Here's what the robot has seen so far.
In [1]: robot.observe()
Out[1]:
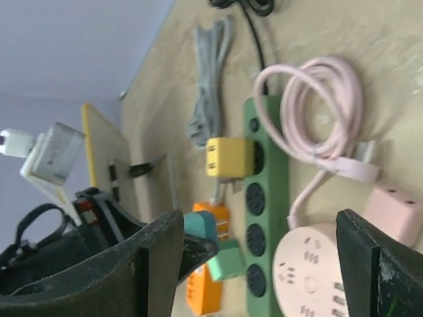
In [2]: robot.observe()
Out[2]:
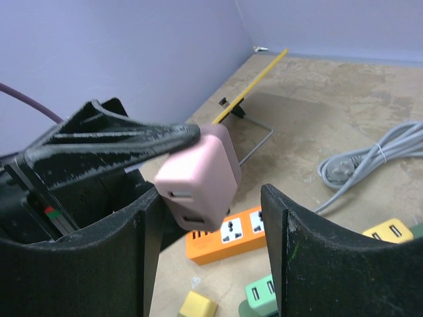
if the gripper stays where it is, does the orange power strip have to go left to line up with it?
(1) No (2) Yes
2
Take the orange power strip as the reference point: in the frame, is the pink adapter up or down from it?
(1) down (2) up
2
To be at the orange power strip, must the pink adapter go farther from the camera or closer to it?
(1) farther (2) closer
1
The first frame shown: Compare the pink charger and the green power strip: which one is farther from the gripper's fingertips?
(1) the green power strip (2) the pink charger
1
